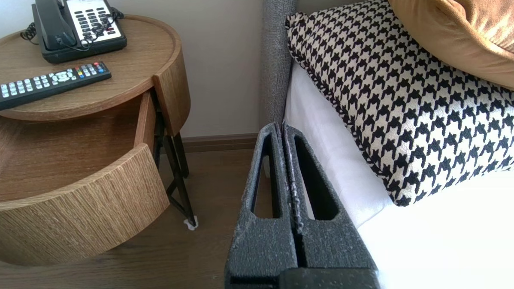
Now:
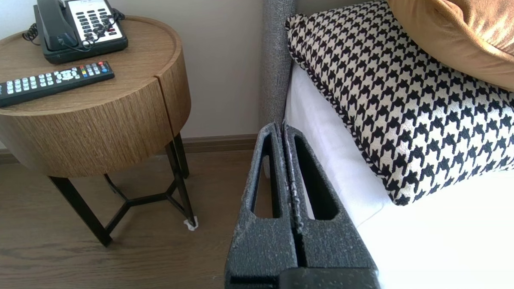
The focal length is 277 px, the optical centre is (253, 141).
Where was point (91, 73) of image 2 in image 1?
[88, 74]
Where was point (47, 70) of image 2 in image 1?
[45, 70]
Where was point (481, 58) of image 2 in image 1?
[483, 57]
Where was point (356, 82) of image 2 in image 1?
[357, 81]
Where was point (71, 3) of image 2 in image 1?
[69, 2]
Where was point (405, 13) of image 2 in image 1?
[406, 11]
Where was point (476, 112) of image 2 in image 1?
[478, 112]
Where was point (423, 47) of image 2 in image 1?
[424, 46]
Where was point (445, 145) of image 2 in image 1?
[447, 145]
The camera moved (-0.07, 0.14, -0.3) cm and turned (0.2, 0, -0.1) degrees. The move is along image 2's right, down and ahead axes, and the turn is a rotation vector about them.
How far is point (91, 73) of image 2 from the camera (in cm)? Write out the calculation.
In image 1: (88, 74)
Lens distortion: small
Without the rotation = (88, 74) rotated by (-0.2, 0, 0.1) degrees = (88, 75)
Disparity in x = 88 - 91 = -3 px, too small to triangulate
Estimated depth ~ 49.2 cm
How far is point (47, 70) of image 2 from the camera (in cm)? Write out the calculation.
In image 1: (45, 70)
Lens distortion: small
Without the rotation = (45, 70) rotated by (-0.2, 0, 0.1) degrees = (45, 71)
Disparity in x = 45 - 47 = -2 px, too small to triangulate
Estimated depth ~ 52.8 cm
